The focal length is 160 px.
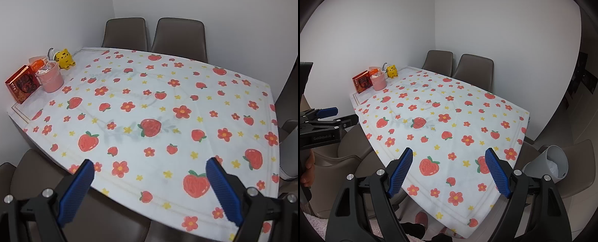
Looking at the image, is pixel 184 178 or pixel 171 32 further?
pixel 171 32

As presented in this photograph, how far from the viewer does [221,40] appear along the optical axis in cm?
105.5

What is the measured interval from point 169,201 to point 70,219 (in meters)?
0.352

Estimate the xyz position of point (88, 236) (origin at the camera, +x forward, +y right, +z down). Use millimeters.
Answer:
(518, -269, 517)

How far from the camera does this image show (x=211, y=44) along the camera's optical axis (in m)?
1.128

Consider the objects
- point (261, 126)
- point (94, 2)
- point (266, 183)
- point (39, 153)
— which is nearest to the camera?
point (266, 183)

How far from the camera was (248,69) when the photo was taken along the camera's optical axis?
1.114 meters

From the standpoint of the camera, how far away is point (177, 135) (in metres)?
0.502

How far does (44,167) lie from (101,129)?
55.9 cm

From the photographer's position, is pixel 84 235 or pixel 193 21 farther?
pixel 193 21

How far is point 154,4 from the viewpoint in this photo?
1.050 meters

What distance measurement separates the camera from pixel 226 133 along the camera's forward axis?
490mm

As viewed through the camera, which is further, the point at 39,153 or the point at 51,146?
the point at 39,153

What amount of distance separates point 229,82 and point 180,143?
0.426 metres

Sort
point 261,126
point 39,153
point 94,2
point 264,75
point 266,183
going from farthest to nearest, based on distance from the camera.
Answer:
point 264,75 → point 94,2 → point 39,153 → point 261,126 → point 266,183

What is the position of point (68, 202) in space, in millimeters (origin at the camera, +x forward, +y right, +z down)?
(72, -46, 47)

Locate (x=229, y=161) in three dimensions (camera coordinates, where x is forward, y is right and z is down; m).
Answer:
(0.426, 0.249, 0.124)

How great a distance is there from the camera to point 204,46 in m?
1.094

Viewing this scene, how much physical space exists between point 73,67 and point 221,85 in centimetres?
85.9

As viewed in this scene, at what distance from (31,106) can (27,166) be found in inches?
15.88

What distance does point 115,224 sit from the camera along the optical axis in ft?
1.838

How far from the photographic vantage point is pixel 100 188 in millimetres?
402

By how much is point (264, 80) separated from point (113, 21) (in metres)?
1.464
